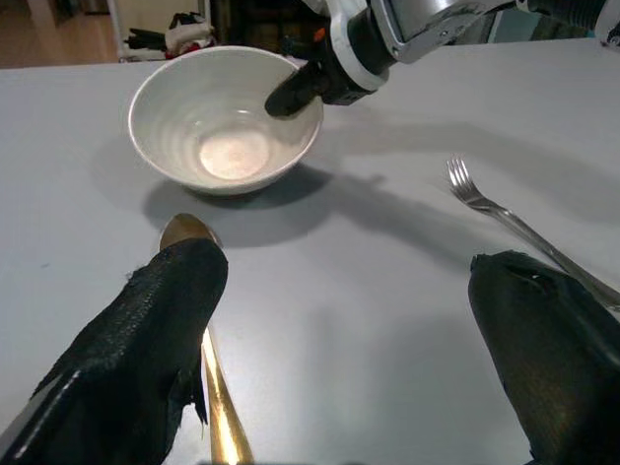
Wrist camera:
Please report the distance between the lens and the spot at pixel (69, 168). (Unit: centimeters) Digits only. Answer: 36.1
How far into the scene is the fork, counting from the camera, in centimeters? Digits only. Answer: 33.5
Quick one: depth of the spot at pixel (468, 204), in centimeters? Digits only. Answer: 35.6
